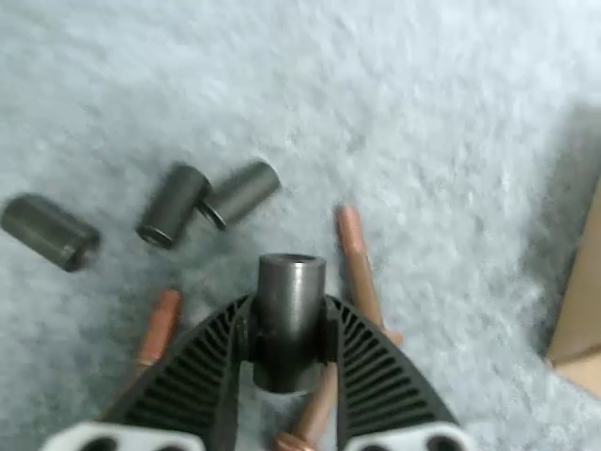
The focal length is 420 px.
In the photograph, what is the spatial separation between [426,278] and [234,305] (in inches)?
3.99

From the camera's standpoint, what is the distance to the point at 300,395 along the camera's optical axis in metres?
0.158

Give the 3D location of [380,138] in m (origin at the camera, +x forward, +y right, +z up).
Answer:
(0.223, 0.036, 0.046)

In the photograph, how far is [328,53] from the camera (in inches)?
9.74

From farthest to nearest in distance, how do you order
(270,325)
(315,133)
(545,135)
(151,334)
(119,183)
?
(545,135) > (315,133) > (119,183) > (151,334) > (270,325)

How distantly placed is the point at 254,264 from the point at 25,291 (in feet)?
0.284

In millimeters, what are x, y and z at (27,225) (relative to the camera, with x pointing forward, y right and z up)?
(161, -108, 0)

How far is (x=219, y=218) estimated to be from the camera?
0.174 meters

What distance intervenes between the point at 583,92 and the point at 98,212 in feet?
0.945

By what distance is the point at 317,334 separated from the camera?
0.121 m

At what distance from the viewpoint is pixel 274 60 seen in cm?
23.7

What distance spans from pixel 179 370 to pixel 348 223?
11.1 centimetres

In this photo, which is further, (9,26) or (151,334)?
(9,26)

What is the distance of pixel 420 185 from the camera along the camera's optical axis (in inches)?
8.37

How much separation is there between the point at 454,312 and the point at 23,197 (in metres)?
0.182

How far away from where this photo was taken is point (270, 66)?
235mm

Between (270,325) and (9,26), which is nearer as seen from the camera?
(270,325)

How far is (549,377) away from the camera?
17.6 centimetres

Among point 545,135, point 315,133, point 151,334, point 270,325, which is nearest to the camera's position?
point 270,325

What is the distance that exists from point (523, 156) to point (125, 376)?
220mm

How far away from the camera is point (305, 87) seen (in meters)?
0.232

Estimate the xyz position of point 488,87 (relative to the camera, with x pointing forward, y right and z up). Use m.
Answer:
(0.256, 0.107, 0.083)
